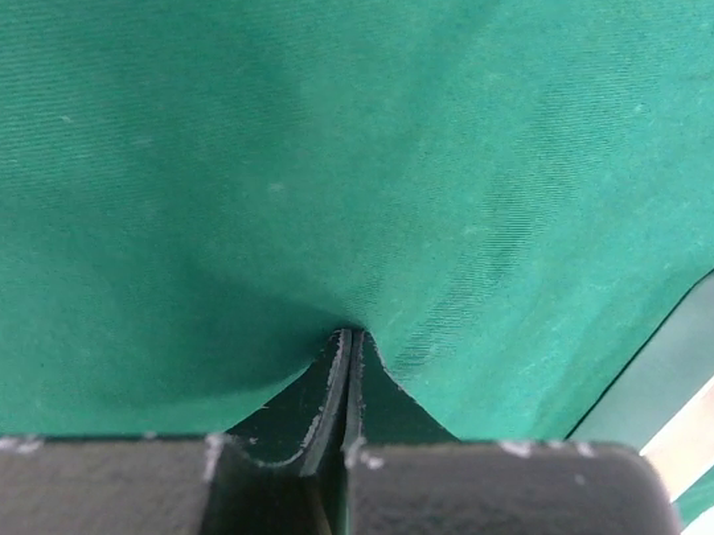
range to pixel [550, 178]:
13.7 cm.
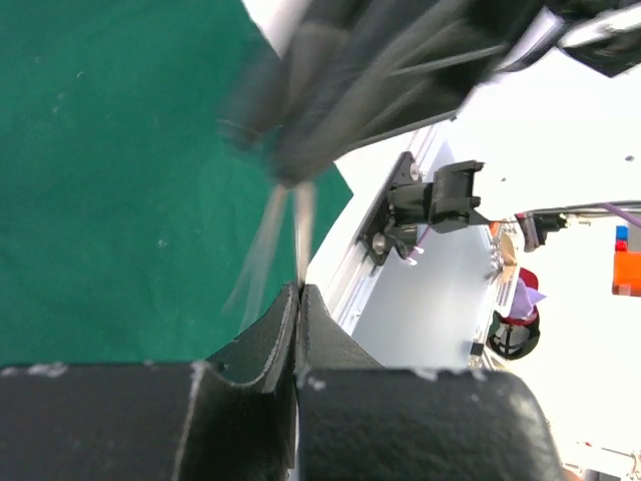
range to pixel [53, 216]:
26.3 cm.
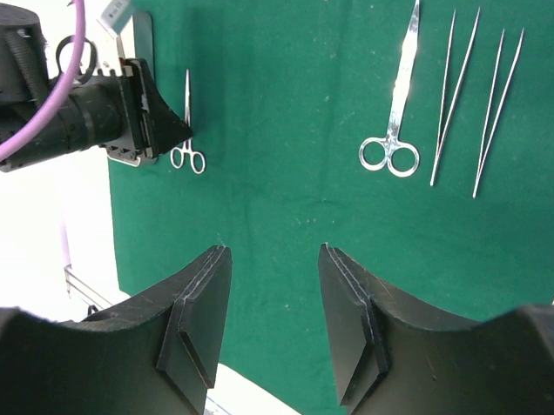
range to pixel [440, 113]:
26.9 cm.
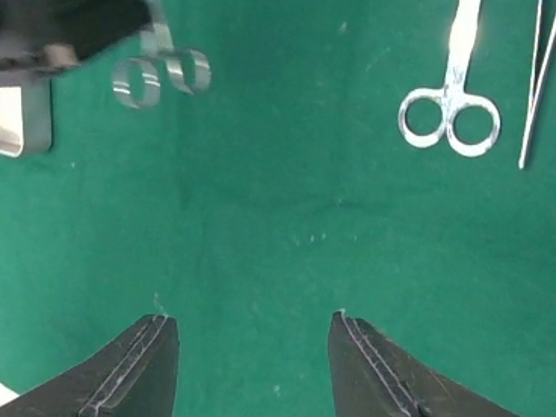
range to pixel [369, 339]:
11.8 cm.
